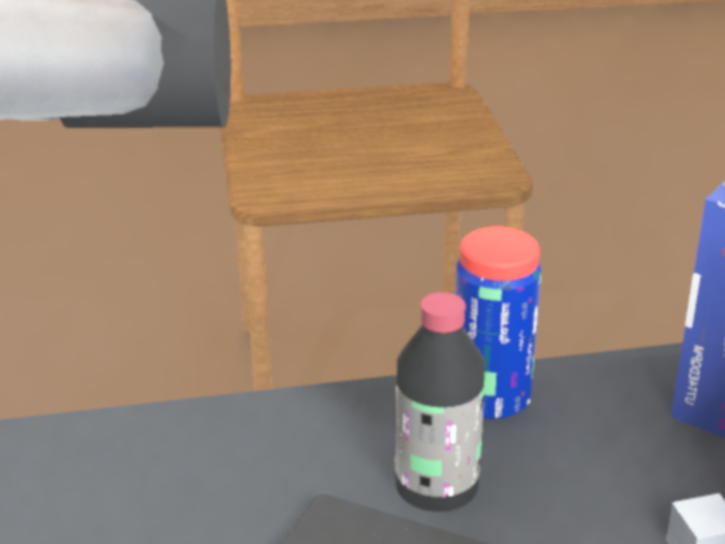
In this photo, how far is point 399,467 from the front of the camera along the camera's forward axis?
0.865 m

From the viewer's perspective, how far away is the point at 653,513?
85.9 centimetres

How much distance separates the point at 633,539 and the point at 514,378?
15.8cm

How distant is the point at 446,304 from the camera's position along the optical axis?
2.644 ft

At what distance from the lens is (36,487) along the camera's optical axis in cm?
88.9

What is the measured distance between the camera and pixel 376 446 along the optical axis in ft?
3.039

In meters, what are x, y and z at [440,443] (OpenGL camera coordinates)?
(0.055, -0.121, -0.829)

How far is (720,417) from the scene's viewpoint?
0.925m

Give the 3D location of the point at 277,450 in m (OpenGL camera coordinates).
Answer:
(-0.067, -0.140, -0.923)

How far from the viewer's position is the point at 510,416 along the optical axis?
957 mm

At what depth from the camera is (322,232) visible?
251.1cm
